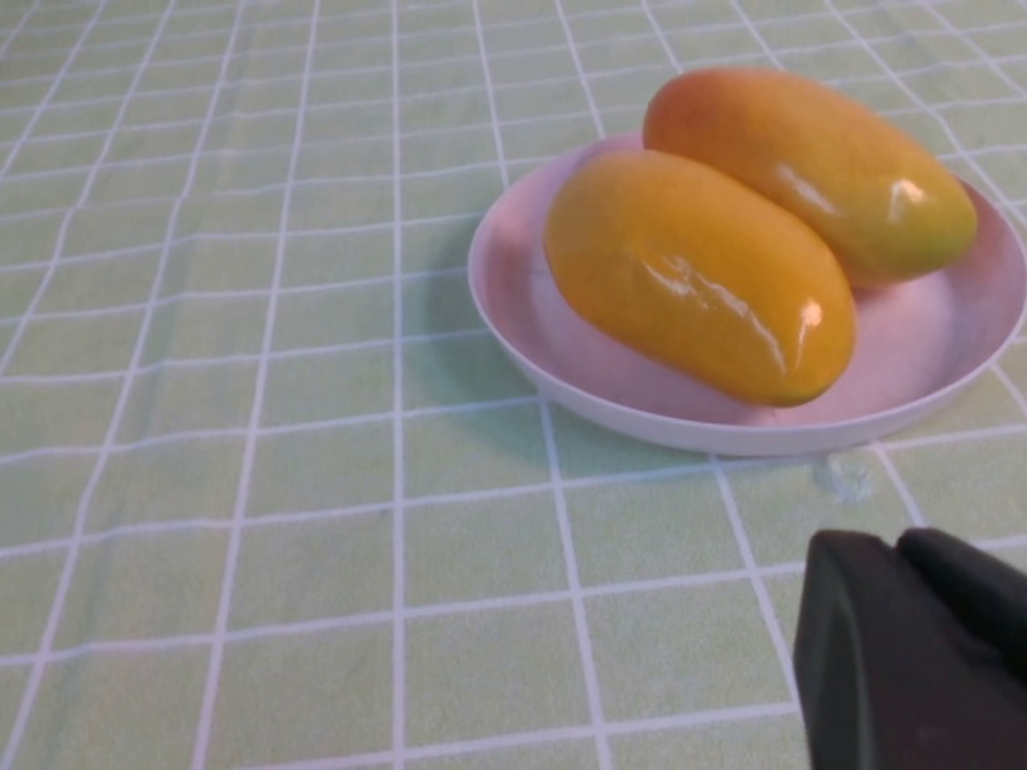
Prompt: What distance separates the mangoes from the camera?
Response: 11 inches

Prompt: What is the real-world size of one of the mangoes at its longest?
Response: 4 inches

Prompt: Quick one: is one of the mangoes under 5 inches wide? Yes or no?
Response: yes

